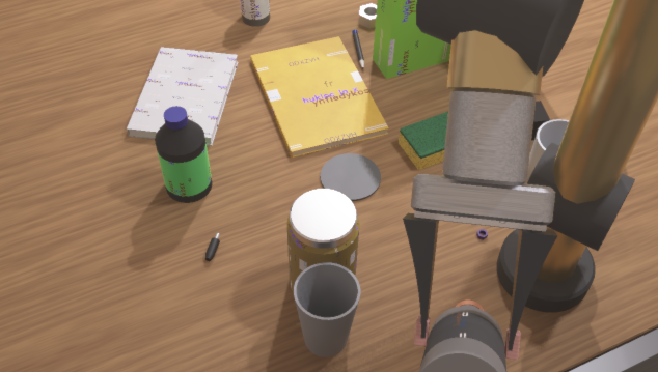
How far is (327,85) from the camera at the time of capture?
1.210 m

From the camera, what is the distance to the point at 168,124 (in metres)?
0.978

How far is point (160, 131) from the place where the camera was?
3.293 feet

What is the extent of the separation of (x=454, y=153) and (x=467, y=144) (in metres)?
0.014

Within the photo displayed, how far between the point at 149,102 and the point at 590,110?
2.243 ft

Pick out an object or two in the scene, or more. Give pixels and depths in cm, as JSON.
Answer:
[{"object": "jar", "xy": [322, 231], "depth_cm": 86.4}, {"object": "cup", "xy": [326, 299], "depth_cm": 92.3}]

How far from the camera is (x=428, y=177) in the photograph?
22.80 inches

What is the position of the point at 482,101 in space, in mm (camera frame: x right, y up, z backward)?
(111, 62, -555)

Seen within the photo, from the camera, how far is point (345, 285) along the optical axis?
35.05 inches

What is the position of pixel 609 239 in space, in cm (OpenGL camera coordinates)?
(38.2, -7.3, -104.2)

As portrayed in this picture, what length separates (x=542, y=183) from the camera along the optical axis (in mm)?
849

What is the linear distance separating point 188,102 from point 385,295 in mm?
443

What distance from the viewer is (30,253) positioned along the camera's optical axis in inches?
39.83

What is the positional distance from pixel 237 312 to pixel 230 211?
161mm

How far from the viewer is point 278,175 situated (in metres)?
1.106
